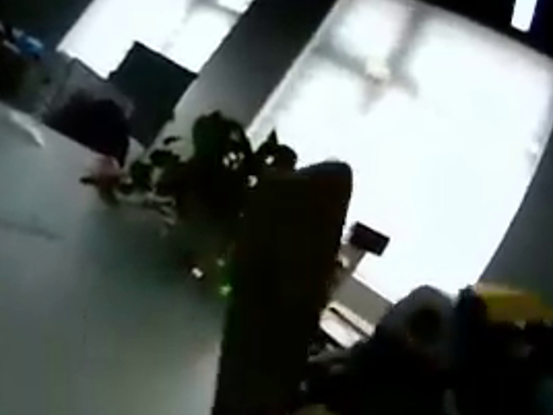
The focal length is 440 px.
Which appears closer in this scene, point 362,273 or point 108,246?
point 108,246

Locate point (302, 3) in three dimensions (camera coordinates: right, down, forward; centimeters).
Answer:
(21.0, -144.1, 283.6)

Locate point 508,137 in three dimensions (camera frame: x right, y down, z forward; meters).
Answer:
(1.380, -0.332, 2.273)

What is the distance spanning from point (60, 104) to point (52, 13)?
309.9cm

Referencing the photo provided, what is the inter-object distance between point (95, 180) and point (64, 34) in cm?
342.0

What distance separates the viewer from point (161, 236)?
1.01 meters

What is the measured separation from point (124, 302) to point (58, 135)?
2.670 feet

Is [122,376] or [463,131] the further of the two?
[463,131]

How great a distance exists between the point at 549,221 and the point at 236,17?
2594 mm

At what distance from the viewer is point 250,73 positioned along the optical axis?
2846 mm

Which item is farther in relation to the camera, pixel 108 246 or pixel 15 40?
pixel 15 40

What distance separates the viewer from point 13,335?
309mm

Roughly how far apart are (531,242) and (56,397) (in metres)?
2.44

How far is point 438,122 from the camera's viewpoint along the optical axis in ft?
7.95

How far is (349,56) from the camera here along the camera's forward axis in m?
2.68

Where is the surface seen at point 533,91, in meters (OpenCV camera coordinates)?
(1.601, -0.597, 2.254)

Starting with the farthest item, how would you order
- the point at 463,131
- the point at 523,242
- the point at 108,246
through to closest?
the point at 463,131 → the point at 523,242 → the point at 108,246

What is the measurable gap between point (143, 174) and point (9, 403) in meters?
0.84

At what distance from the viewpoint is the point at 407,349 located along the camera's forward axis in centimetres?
28.7

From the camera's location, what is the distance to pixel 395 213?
241.7 centimetres

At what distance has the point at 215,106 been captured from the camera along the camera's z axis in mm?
2866

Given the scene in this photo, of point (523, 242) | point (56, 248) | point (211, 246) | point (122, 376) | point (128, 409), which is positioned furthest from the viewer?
point (523, 242)

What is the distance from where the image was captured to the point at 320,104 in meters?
2.68
